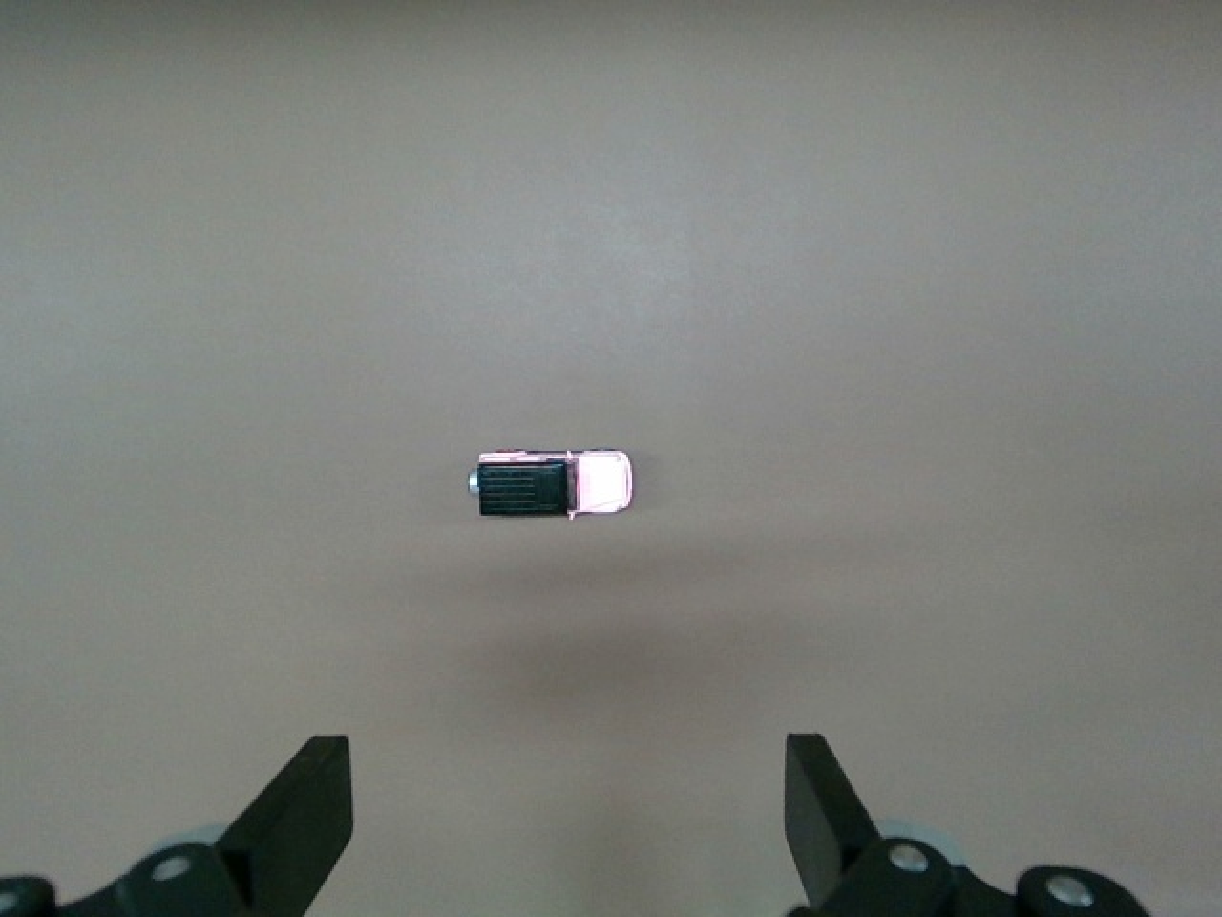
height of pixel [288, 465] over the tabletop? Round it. Its height is 0 cm.
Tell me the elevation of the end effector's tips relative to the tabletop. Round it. I'd estimate 47 cm.
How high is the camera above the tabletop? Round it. The camera is at 63 cm.
